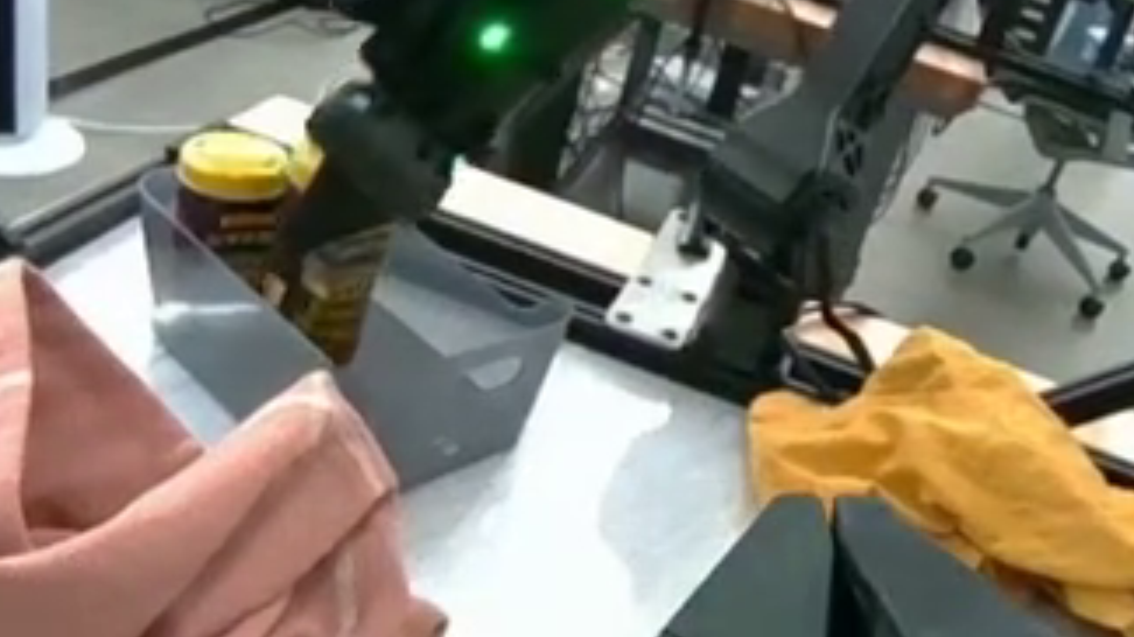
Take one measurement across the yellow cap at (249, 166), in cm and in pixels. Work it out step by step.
Real size ~ 4.8 cm
Opposite edges: (180, 166), (288, 166)
Apparent size = 288 - 180 = 108 px
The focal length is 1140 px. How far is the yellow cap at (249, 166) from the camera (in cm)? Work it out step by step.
Depth = focal length * real size / apparent size = 1140 * 4.8 / 108 = 50.7 cm
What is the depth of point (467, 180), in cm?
84.6
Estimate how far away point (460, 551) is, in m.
0.525
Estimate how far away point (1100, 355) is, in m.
2.949
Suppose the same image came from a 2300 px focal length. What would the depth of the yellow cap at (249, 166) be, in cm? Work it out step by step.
Depth = focal length * real size / apparent size = 2300 * 4.8 / 108 = 102.2 cm
